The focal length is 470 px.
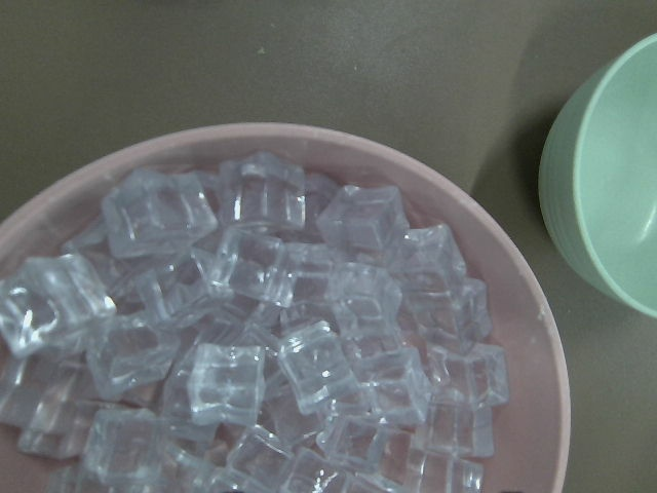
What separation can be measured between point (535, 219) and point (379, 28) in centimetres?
13.2

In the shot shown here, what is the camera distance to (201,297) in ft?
0.525

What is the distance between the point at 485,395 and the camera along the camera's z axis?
0.181 metres

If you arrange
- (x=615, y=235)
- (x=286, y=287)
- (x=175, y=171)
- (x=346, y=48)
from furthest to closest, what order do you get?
(x=615, y=235), (x=346, y=48), (x=286, y=287), (x=175, y=171)

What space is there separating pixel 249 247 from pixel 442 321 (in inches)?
3.02

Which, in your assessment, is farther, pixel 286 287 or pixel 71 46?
pixel 71 46

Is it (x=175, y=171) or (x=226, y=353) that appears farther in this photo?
(x=226, y=353)

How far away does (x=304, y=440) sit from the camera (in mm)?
186

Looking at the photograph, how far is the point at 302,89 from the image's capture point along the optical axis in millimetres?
227

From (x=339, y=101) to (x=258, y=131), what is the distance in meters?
0.109

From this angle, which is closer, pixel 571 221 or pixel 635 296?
pixel 571 221

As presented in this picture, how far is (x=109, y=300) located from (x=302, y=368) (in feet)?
0.229

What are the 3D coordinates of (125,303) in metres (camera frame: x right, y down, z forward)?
(-0.068, 0.020, 0.159)

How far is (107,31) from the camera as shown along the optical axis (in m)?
0.205

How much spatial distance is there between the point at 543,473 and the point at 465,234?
0.295 feet

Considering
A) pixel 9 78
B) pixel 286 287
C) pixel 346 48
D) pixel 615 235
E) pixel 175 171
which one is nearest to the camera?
pixel 175 171

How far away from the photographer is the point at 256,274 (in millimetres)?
160

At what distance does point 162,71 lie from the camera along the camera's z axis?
21.2 cm

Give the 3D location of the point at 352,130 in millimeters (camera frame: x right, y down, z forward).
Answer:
(11, -56, 235)

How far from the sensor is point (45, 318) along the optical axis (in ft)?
0.473

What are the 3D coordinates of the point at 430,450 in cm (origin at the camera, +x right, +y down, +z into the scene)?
(4.1, 8.3, 19.1)

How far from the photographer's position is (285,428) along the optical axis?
7.24 inches

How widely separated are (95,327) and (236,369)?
0.049m
